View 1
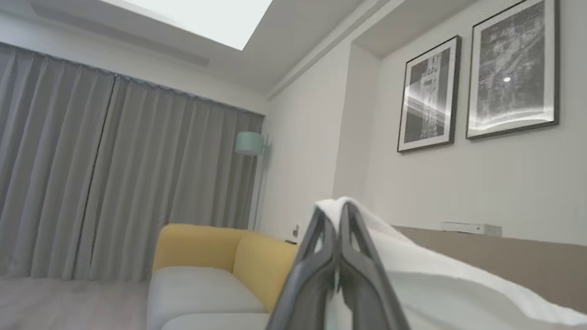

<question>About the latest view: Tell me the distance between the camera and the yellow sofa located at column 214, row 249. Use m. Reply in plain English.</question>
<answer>The depth is 2.80 m.</answer>
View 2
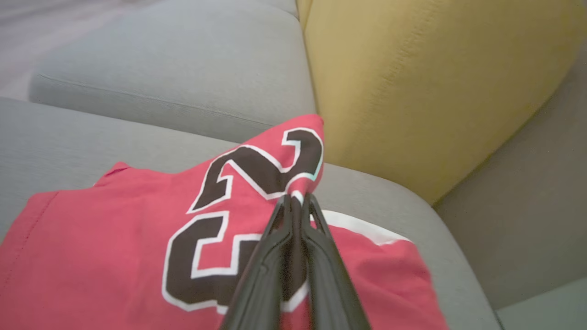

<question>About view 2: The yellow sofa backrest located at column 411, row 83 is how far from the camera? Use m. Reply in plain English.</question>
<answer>Estimated at 0.35 m.</answer>
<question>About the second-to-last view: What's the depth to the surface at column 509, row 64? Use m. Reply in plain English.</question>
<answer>About 1.34 m.</answer>
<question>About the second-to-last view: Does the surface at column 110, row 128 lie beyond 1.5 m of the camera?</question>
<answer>Yes</answer>
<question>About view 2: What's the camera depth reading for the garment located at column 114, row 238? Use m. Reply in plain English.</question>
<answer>I'd say 0.15 m.</answer>
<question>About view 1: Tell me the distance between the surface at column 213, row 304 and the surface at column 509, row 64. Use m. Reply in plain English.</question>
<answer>About 1.87 m.</answer>
